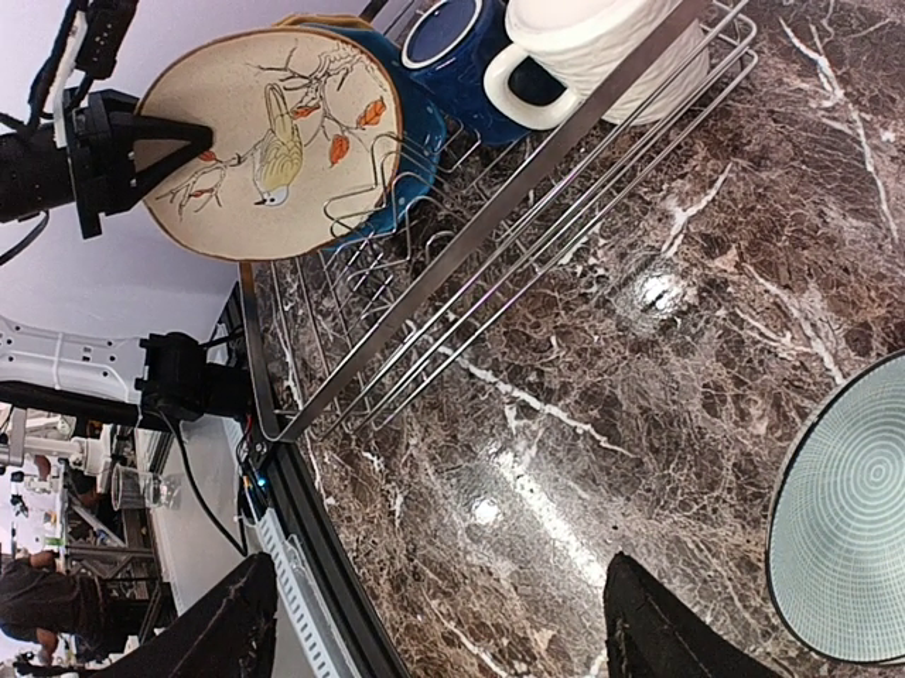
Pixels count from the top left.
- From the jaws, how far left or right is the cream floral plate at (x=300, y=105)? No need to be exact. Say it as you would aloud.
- Left by ten centimetres.
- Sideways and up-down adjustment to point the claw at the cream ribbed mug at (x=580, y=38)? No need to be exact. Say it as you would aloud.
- Right by seven centimetres / up by thirteen centimetres.
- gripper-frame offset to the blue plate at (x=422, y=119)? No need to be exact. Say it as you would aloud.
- Left by one centimetre / up by nine centimetres / forward by thirty-one centimetres.
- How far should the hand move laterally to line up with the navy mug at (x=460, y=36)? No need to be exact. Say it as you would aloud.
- Right by one centimetre.
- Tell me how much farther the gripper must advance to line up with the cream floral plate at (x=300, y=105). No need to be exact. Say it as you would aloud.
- Twenty-eight centimetres.
